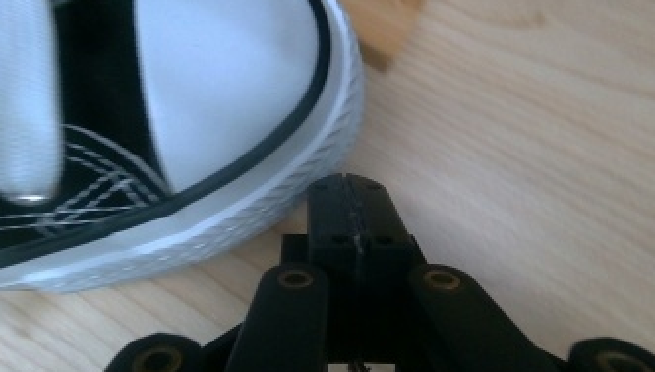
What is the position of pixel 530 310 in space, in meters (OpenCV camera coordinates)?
(0.061, 0.038, 0.132)

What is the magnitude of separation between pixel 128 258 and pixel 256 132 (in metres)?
0.043

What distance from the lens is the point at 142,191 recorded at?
9.3 cm

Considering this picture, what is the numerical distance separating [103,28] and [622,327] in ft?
0.548

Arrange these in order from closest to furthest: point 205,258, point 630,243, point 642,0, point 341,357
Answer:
point 341,357
point 205,258
point 630,243
point 642,0

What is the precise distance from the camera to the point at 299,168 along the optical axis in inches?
3.94

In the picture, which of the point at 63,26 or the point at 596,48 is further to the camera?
the point at 596,48

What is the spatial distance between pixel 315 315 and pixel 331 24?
0.071 metres

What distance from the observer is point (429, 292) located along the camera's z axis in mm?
72

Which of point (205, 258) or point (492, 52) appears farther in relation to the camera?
point (492, 52)

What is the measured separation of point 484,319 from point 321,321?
0.081ft

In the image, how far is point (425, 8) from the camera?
15.2 centimetres

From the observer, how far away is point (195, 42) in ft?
0.320

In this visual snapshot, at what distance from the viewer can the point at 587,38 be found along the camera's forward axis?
6.23 inches

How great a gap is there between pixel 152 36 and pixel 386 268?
7.3 centimetres

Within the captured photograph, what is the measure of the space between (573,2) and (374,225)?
13.2cm

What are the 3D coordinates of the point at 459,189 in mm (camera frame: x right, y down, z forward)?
(41, 1, 138)

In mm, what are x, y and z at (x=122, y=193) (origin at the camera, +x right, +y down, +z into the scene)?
(-46, 2, 92)

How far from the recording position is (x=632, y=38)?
0.528 ft

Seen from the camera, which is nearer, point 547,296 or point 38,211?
point 38,211

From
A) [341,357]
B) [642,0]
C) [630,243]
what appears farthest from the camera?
[642,0]

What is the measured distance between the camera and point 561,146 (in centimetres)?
14.6

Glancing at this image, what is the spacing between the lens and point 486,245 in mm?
135
